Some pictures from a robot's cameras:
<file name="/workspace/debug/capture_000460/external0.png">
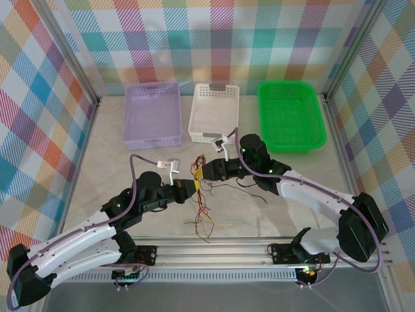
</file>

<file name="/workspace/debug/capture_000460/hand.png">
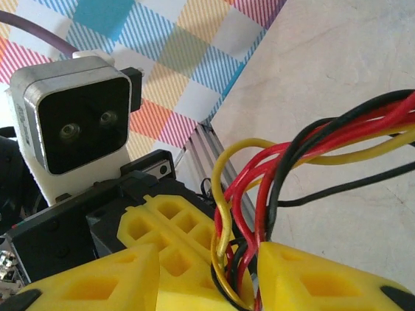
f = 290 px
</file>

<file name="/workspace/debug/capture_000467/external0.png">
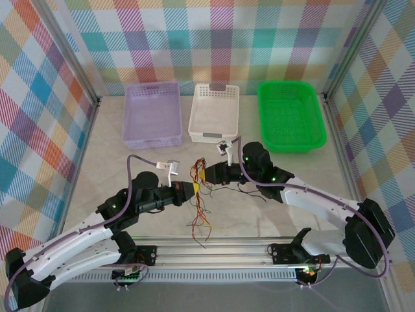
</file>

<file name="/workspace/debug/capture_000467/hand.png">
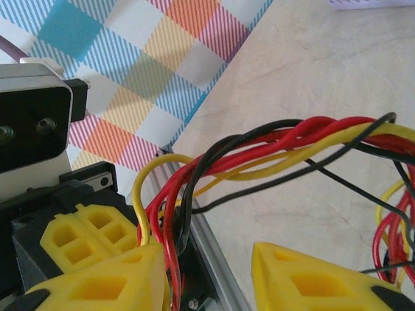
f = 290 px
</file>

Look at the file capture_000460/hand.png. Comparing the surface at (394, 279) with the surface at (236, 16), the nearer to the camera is the surface at (394, 279).
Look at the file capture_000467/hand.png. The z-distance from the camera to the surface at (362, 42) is 366 millimetres.
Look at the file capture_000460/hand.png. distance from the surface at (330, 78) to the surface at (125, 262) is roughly 395 millimetres
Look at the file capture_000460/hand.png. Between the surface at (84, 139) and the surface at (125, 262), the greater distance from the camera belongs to the surface at (84, 139).
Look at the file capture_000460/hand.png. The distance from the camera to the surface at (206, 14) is 583 millimetres.
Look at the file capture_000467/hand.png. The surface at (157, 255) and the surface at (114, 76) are 587 millimetres apart.
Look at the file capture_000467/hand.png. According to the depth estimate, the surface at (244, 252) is 380 millimetres from the camera.
